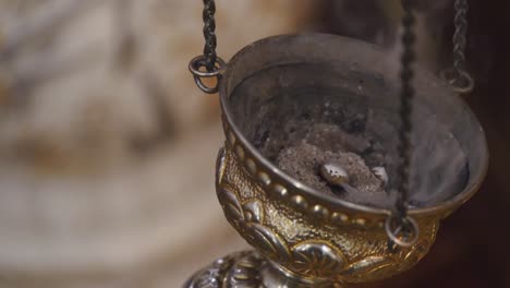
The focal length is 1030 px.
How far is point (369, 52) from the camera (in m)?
0.415
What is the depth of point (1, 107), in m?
0.571
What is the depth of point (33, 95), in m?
0.572
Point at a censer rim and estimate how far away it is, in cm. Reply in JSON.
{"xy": [330, 199], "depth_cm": 34.4}
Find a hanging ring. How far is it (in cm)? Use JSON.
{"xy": [206, 74], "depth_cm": 38.5}
